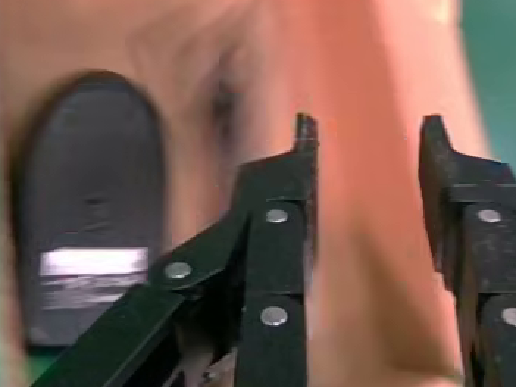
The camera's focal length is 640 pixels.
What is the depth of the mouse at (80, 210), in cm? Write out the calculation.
True size ≈ 5.6 cm
Opposite edges: (13, 213), (165, 207)
Apparent size = √((165 - 13)² + (213 - 207)²) = 152 px
Distance from the camera = focal length · true size / apparent size = 640 · 5.6 / 152 = 23.6 cm
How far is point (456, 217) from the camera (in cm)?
11.1
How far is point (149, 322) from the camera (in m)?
0.09
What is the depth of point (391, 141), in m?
0.31
